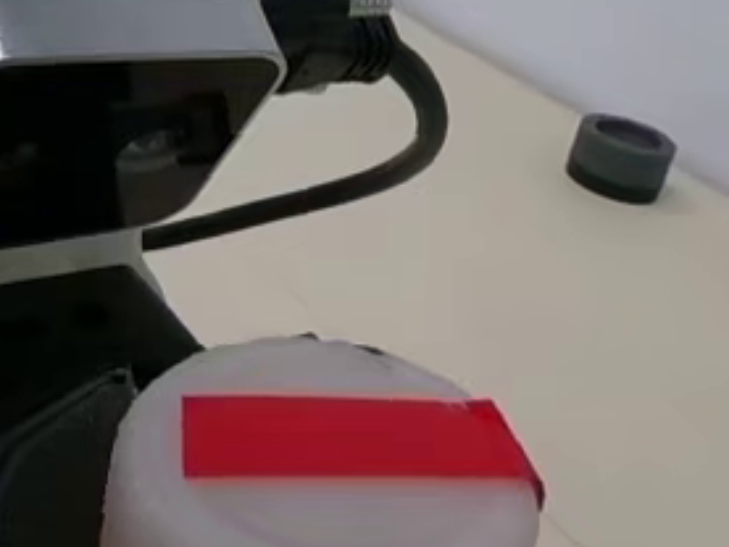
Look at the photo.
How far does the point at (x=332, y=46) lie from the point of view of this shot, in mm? Depth: 161 millimetres.
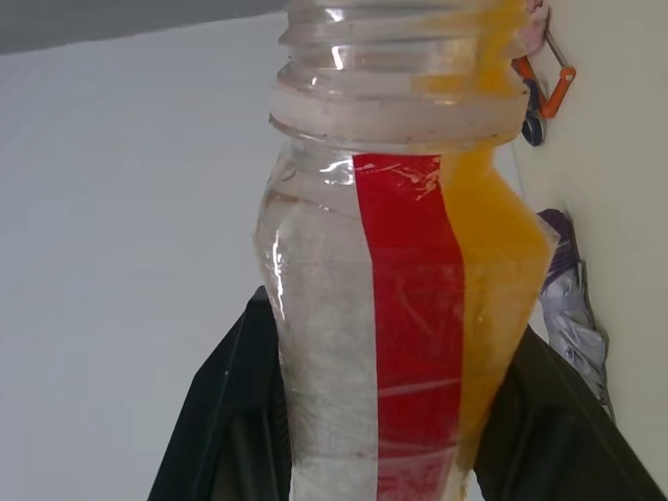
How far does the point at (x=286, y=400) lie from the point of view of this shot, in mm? Depth: 69 millimetres.
